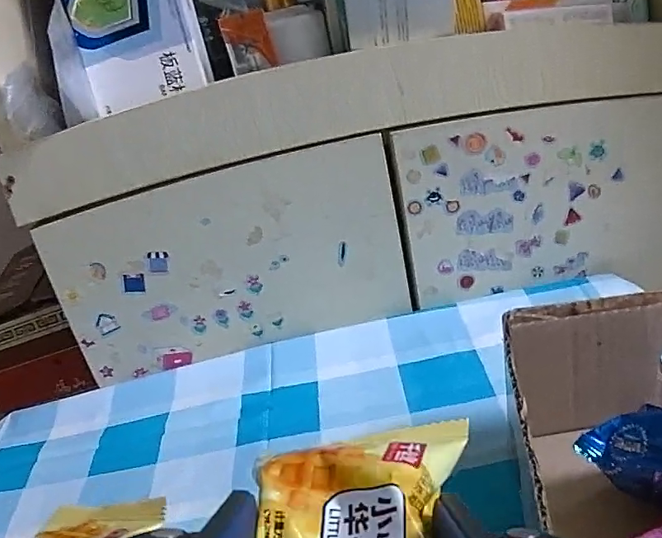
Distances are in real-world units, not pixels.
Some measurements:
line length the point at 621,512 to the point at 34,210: 41.2 centimetres
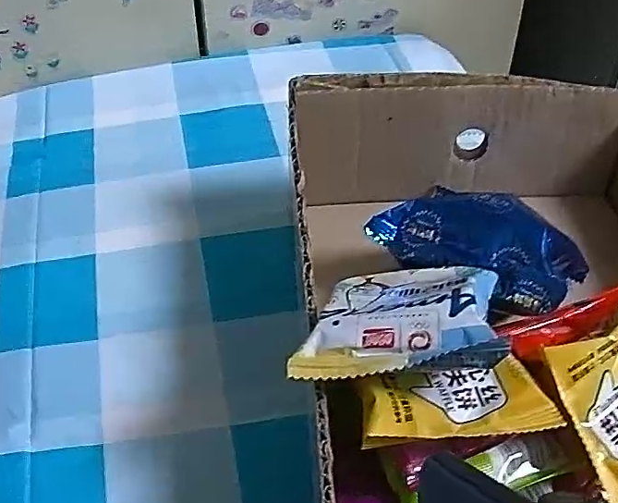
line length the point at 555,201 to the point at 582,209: 1.6 centimetres
